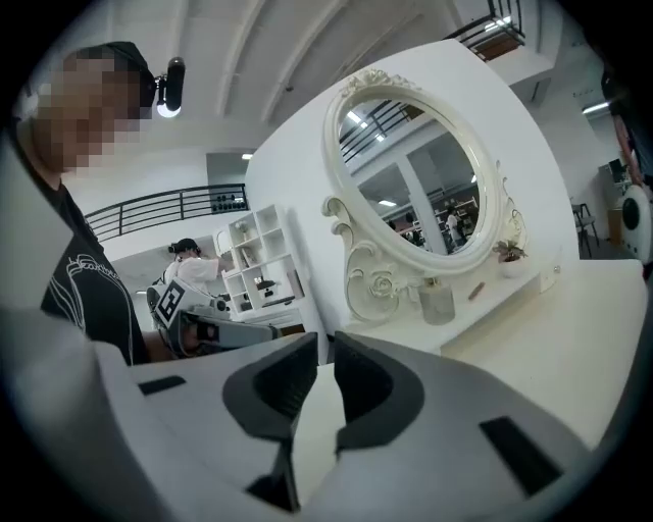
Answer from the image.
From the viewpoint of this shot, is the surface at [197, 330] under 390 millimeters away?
yes
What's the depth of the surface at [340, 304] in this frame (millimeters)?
~1628 millimeters
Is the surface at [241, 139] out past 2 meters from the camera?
yes
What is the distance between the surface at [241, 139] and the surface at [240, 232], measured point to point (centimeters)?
~383.2 centimeters
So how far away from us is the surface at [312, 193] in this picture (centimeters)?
~160.0 centimeters
